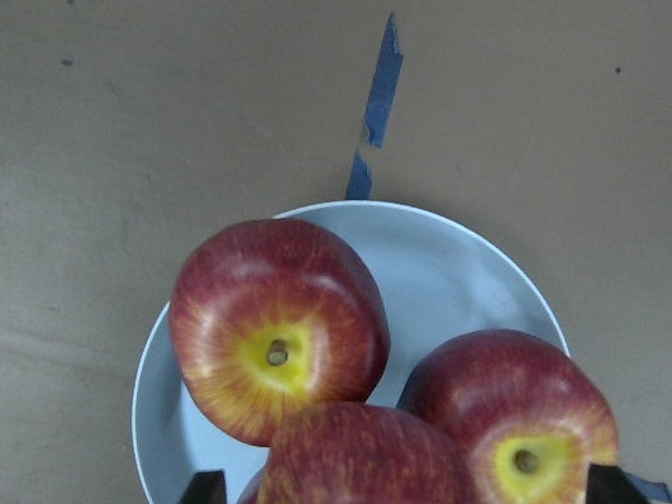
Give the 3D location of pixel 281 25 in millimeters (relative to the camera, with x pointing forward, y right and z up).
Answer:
(241, -22, 91)

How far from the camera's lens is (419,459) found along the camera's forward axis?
144 millimetres

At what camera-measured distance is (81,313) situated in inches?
9.88

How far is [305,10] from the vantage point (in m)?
0.241

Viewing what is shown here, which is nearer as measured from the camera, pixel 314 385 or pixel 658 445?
pixel 314 385

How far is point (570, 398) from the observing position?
0.187 meters

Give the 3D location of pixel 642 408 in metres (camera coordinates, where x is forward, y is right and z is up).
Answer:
(0.256, 0.137, -0.070)

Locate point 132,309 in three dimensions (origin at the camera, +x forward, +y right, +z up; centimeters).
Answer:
(25.1, -8.6, -2.4)

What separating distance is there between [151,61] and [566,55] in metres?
0.170

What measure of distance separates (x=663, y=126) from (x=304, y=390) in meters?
0.188

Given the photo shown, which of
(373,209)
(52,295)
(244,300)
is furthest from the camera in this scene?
(52,295)

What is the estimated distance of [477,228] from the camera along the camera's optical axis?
0.248 m

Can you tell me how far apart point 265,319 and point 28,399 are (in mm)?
139

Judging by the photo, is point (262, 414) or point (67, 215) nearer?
point (262, 414)

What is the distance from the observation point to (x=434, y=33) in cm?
24.2

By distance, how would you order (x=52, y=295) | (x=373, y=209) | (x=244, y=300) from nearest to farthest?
(x=244, y=300)
(x=373, y=209)
(x=52, y=295)

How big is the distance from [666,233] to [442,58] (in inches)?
4.82

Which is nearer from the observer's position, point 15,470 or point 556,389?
point 556,389

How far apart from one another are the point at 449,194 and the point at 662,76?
0.336 feet

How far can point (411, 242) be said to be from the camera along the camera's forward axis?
0.238 metres

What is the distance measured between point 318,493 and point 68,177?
0.575ft

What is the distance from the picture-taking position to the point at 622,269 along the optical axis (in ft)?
0.822

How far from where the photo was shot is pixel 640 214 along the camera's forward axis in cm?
24.9
